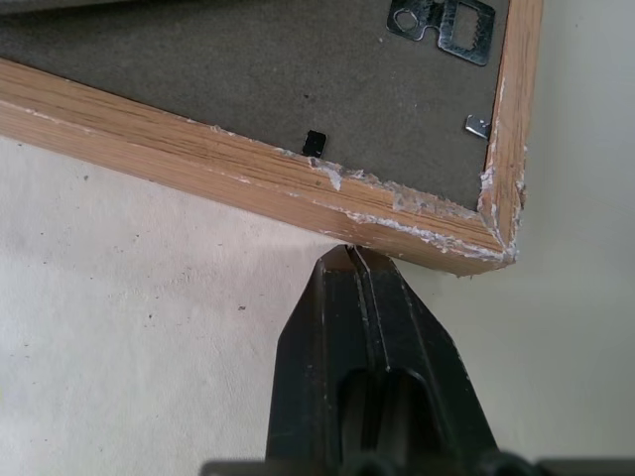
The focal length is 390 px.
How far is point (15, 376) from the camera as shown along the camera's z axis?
8.8 cm

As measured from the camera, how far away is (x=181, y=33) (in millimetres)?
85

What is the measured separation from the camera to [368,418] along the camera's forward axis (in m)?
0.063

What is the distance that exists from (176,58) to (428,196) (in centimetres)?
6.3

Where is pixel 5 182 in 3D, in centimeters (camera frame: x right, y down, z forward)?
(-7.6, -1.4, 9.4)

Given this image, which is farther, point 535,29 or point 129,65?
point 535,29

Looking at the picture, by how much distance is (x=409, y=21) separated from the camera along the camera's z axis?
101 millimetres

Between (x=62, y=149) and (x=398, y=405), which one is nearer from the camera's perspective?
(x=398, y=405)

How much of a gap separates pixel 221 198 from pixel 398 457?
0.218ft

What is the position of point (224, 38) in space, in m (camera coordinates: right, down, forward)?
(-0.021, -0.045, 0.087)

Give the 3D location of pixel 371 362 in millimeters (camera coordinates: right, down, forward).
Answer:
(8, 19, 60)

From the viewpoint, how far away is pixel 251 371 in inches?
3.81

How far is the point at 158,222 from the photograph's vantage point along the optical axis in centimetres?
9.8

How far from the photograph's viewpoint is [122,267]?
9.6 cm

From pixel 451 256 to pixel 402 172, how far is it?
2.3 centimetres

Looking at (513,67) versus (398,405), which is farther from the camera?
(513,67)

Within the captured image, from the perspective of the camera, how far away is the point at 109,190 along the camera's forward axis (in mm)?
97

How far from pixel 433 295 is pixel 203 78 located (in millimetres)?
79

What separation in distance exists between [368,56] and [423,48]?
0.016 metres

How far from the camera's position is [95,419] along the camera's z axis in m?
0.088

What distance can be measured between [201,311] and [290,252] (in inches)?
1.06
